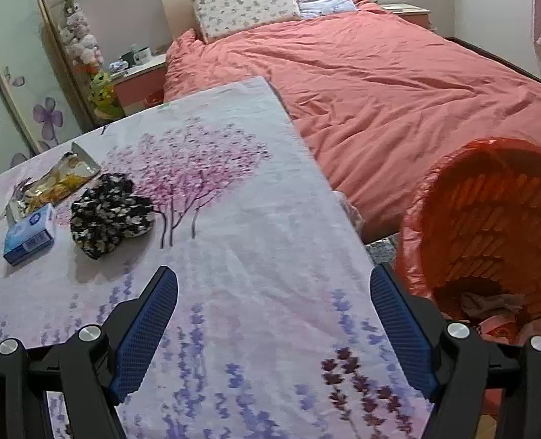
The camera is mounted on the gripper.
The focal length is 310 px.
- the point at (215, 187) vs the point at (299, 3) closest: the point at (215, 187)
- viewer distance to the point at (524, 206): 27 cm
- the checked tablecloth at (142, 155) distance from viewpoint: checked tablecloth not found
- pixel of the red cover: (403, 87)
